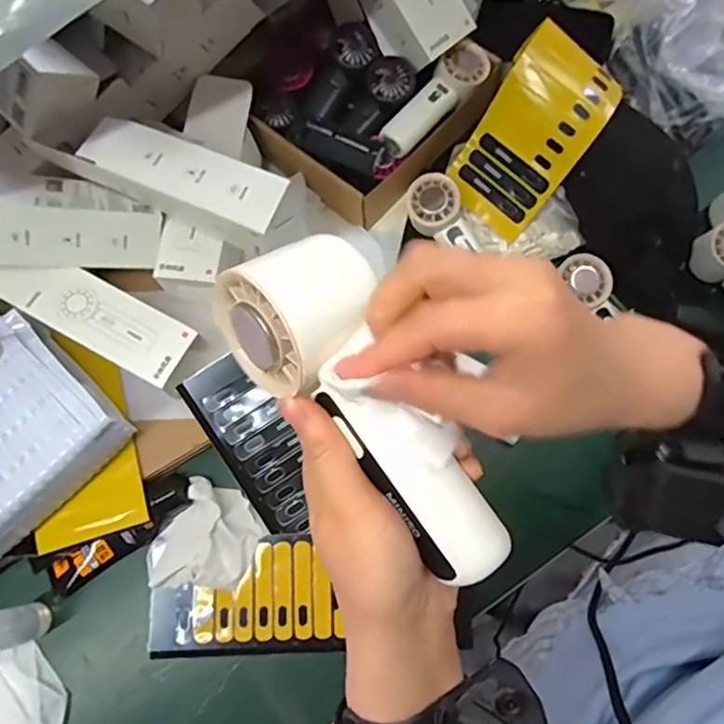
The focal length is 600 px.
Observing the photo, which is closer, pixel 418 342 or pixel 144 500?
pixel 418 342

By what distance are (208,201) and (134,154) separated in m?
0.082

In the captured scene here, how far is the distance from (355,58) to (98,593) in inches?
24.60

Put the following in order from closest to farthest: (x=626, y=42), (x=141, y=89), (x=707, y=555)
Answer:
(x=707, y=555) < (x=141, y=89) < (x=626, y=42)

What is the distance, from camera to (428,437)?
23.6 centimetres

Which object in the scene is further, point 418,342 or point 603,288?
point 603,288

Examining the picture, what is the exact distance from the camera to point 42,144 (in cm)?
55.4

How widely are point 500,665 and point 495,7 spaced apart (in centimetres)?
72.4

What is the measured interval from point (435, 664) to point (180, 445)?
430mm

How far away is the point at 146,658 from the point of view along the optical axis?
57.9 cm

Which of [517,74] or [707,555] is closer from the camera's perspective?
[707,555]

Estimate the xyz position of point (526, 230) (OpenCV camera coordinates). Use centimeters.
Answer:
(18.2, -14.6, 66.5)

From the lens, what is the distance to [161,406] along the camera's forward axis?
0.623 metres

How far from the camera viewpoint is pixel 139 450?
0.605 metres

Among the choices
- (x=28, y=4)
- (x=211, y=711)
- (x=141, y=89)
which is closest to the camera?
(x=28, y=4)

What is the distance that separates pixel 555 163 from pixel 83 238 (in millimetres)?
478

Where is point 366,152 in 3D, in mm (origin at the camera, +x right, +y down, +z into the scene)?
(5, -228, 653)

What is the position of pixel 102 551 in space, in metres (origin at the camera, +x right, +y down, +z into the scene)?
(-0.254, 0.185, 0.588)

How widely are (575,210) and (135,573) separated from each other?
1.958ft

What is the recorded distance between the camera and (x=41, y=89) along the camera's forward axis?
53.0 centimetres

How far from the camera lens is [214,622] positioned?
0.590m

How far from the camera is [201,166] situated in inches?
21.61

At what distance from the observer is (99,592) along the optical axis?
0.603m
